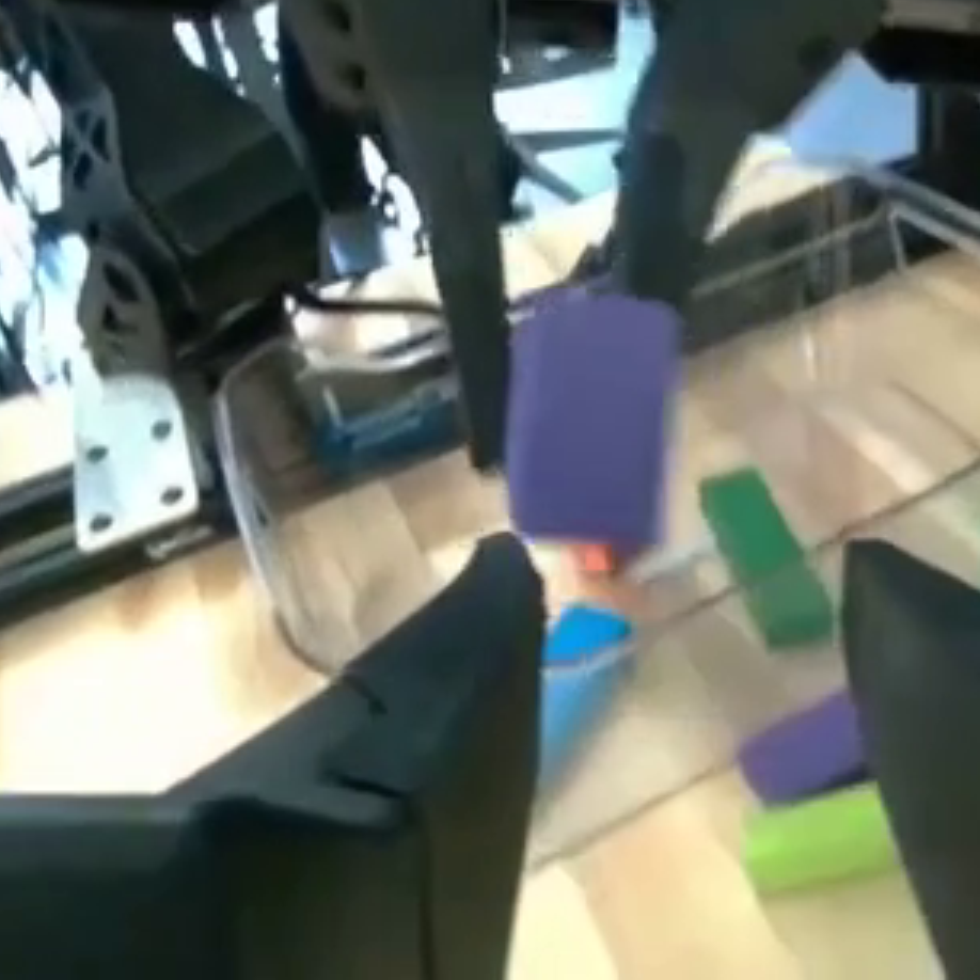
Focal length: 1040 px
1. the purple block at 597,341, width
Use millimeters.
To grasp the purple block at 597,341, the gripper must open about 21 mm.
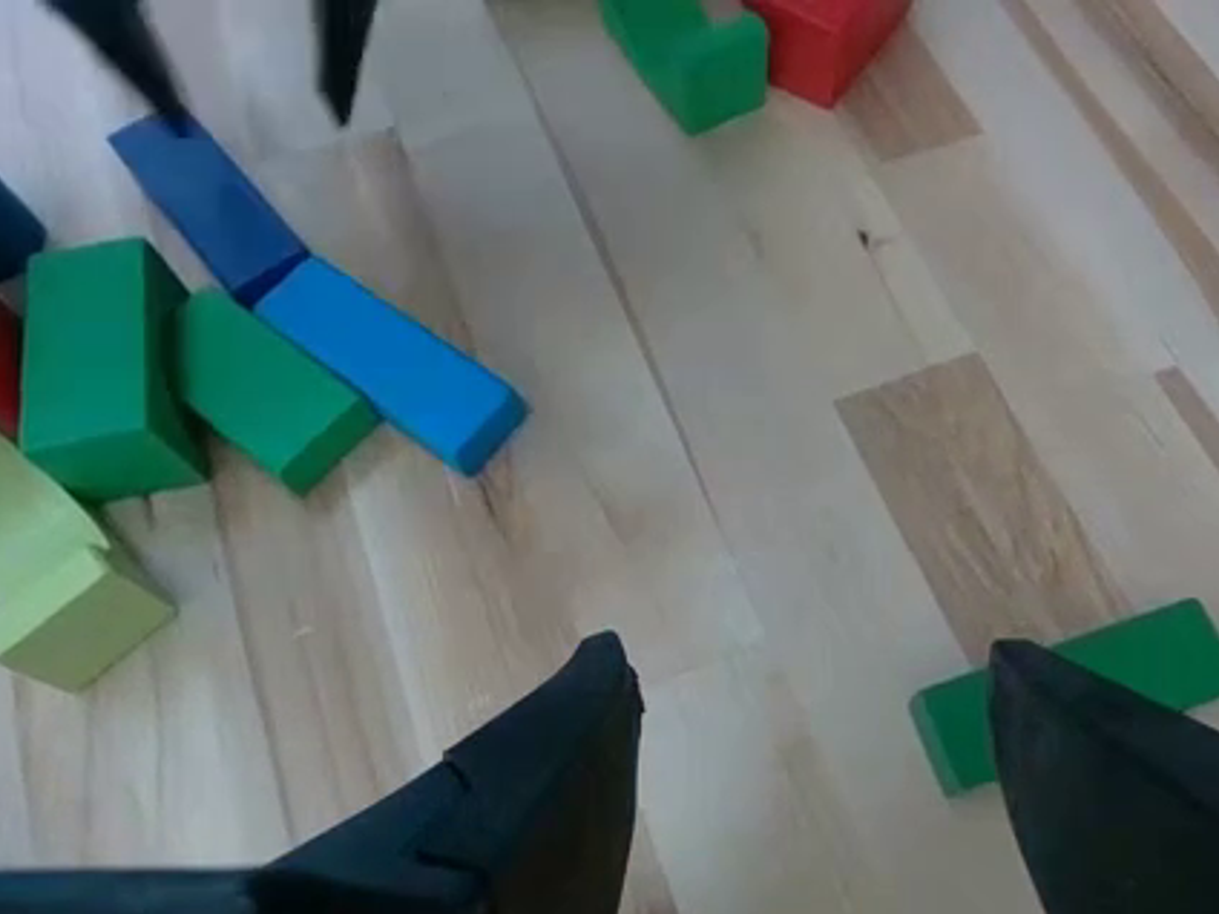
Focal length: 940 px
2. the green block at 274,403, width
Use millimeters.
To grasp the green block at 274,403, the gripper must open about 30 mm.
